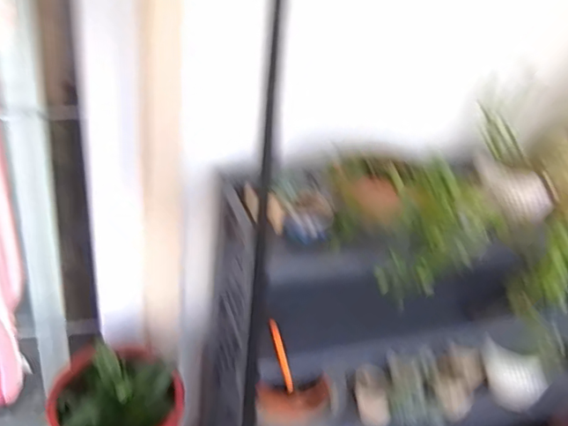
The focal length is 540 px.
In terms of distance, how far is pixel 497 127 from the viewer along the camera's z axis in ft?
3.652

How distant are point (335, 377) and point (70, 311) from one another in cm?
65.4

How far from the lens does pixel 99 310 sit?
1301mm

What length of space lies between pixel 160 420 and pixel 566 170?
94.0 cm

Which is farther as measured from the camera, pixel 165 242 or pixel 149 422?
pixel 165 242

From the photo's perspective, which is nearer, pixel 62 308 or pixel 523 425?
pixel 62 308

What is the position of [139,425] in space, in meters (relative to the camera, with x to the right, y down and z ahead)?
(-0.295, 0.425, 1.086)

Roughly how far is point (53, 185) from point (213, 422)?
711 mm

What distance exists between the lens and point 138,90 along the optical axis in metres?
1.098

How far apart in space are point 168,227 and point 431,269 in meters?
0.601

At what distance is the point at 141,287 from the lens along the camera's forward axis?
1299mm

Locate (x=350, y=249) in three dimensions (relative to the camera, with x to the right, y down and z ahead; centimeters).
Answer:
(11.0, 6.0, 95.7)

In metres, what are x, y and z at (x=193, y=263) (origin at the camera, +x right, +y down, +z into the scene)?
(-0.208, 0.110, 1.199)

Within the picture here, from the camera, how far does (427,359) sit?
1.227 metres

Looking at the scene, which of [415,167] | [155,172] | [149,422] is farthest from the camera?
[155,172]

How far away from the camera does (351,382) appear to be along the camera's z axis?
1.187 m

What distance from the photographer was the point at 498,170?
1.124 metres

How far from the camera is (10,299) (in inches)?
28.28

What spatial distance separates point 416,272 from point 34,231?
2.725 ft

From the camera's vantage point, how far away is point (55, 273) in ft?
4.118

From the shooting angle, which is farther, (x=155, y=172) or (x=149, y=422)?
(x=155, y=172)

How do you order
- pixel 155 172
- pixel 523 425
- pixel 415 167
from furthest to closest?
pixel 523 425 > pixel 155 172 > pixel 415 167

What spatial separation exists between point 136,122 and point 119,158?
101 mm
